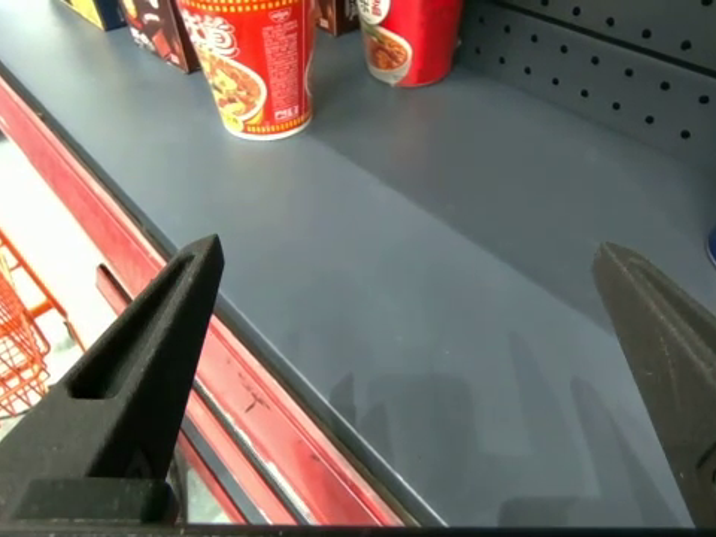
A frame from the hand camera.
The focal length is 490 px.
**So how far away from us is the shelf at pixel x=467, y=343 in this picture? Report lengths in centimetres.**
Depth: 23.5cm.

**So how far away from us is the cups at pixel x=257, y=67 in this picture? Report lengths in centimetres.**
Depth: 32.1cm.

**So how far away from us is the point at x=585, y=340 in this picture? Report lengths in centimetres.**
Depth: 23.2cm.

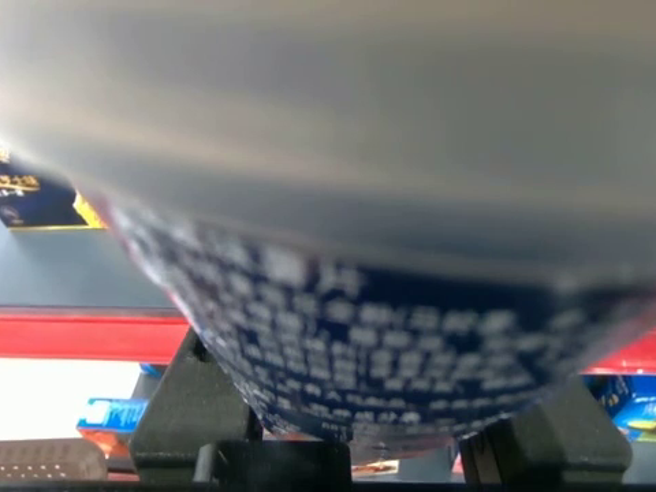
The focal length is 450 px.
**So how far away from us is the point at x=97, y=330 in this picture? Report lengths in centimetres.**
Depth: 36.4cm.

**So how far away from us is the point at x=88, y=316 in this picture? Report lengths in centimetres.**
Depth: 36.2cm.

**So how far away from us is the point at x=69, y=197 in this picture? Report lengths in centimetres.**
Depth: 39.6cm.

